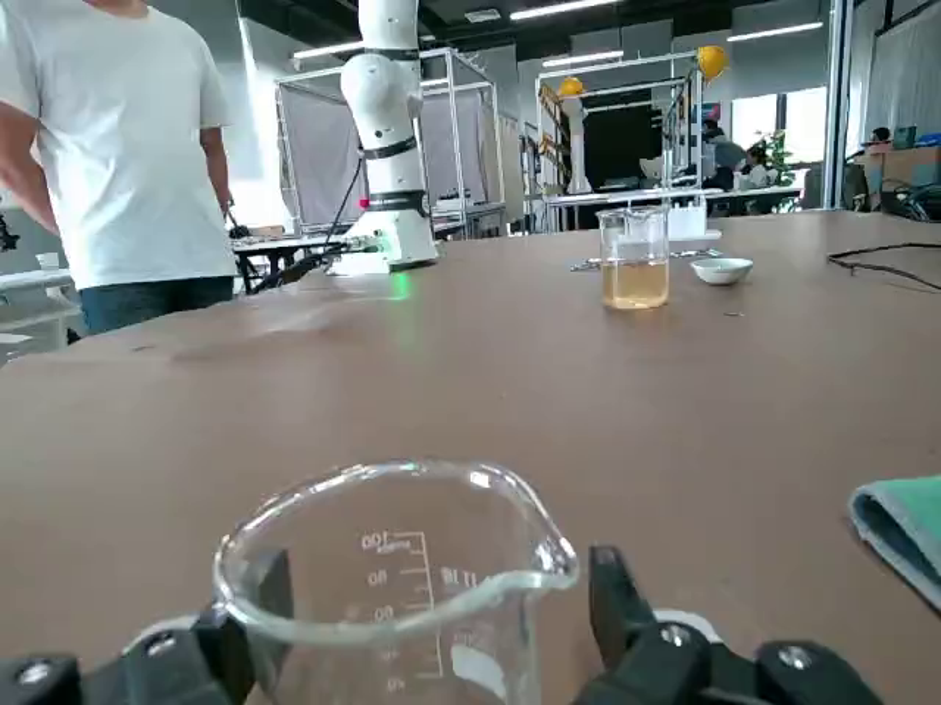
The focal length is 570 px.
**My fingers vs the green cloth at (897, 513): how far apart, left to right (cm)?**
Right 14.9 centimeters

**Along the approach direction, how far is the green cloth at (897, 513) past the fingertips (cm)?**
3.1 centimeters

